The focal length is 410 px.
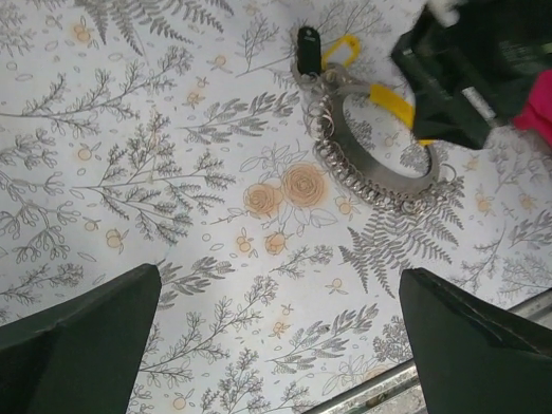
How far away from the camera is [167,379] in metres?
0.307

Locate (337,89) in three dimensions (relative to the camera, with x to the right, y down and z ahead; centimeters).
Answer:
(5.7, -10.8, 38.0)

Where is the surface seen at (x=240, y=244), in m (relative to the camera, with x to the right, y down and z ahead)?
(-0.029, 0.031, 0.337)

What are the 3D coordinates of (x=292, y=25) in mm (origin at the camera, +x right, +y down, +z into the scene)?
(15, -164, 378)

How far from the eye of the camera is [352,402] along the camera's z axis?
1.131 ft

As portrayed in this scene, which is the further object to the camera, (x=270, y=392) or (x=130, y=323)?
(x=270, y=392)

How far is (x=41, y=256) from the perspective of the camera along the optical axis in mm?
296

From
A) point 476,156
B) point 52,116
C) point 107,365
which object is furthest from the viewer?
point 476,156

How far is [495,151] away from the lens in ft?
1.396

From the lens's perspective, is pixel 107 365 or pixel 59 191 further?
pixel 59 191

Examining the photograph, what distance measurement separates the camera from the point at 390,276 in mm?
371

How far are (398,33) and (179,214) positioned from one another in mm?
279

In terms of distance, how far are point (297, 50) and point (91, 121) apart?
186 mm

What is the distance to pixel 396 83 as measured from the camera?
0.401 metres

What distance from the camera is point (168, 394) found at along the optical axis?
12.03 inches

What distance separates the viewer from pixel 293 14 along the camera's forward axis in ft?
1.248

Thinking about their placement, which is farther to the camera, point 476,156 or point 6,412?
point 476,156

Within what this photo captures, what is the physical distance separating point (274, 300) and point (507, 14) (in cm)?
25.2

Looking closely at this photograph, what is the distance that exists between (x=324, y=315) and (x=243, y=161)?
0.148 m

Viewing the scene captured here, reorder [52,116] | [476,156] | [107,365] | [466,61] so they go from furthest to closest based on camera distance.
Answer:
1. [476,156]
2. [52,116]
3. [466,61]
4. [107,365]

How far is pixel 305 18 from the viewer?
383mm

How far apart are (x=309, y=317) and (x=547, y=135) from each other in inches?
12.38

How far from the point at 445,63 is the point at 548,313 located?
314 millimetres
